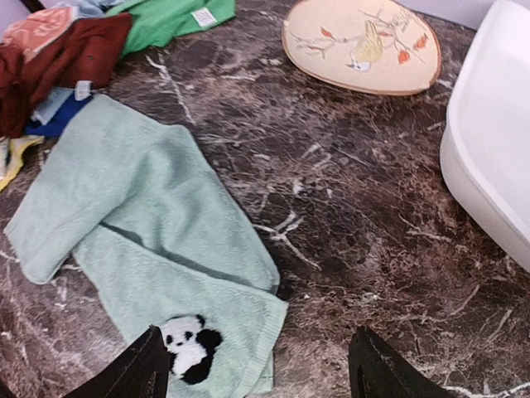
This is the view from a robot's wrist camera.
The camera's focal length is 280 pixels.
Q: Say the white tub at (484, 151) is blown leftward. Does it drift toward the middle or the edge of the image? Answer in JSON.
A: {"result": "the middle"}
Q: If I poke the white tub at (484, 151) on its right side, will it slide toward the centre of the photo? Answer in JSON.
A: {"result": "yes"}
